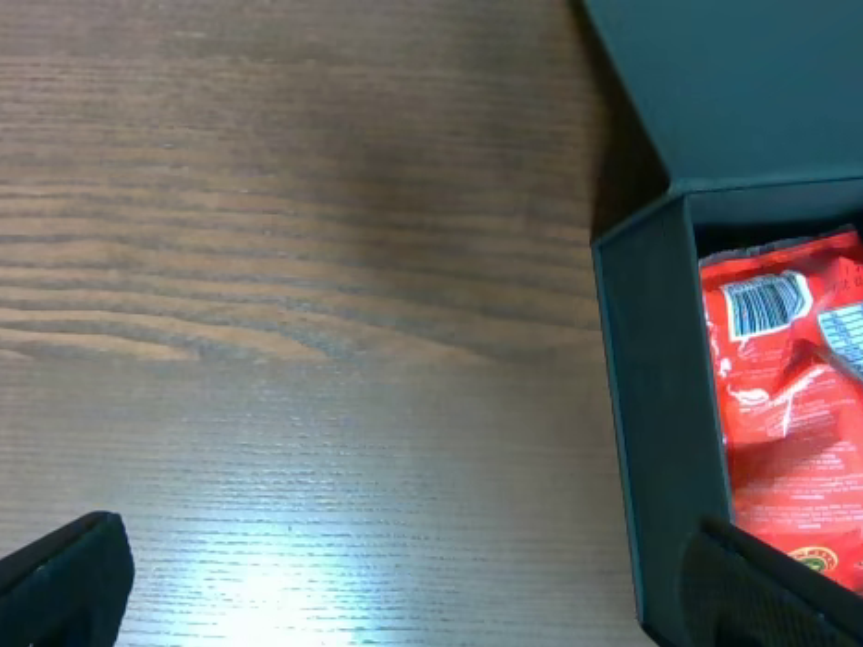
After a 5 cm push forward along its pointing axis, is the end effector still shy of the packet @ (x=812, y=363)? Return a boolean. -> True
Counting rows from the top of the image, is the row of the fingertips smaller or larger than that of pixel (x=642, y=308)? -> Larger
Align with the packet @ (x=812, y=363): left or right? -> Right
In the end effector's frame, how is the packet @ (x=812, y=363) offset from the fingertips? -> 15.4 cm to the right, 3.5 cm down and 12.5 cm forward
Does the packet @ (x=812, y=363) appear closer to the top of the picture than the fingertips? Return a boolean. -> True
